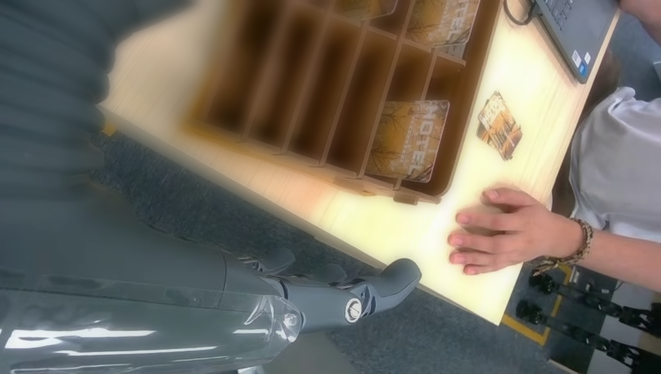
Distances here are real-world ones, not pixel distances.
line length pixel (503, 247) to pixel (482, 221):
2.7 cm
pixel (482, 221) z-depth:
30.6 cm
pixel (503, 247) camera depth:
29.8 cm
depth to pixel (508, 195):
31.1 cm
